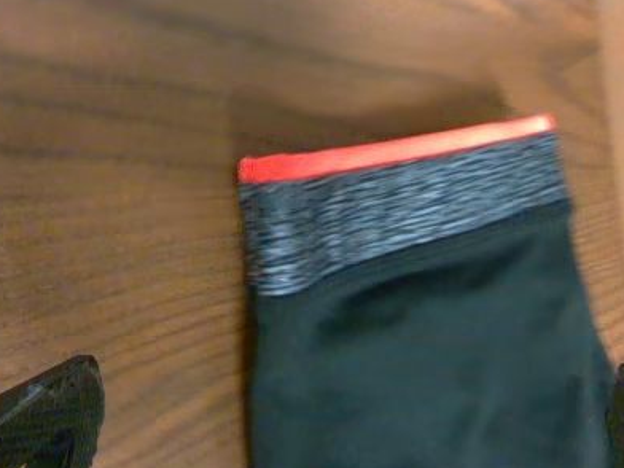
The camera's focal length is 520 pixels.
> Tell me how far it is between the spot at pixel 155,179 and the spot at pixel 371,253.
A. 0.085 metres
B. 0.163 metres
A. 0.085 metres
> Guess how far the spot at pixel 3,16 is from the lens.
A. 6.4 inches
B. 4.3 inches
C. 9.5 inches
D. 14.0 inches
A. 6.4 inches
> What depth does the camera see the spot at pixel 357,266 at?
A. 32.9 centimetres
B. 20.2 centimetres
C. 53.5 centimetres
B. 20.2 centimetres
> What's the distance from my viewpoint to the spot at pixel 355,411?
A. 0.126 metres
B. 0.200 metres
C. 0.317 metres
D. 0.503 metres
B. 0.200 metres
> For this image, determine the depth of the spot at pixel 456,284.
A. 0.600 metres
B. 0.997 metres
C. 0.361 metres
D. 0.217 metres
D. 0.217 metres
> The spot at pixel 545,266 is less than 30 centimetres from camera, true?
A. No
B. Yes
B. Yes
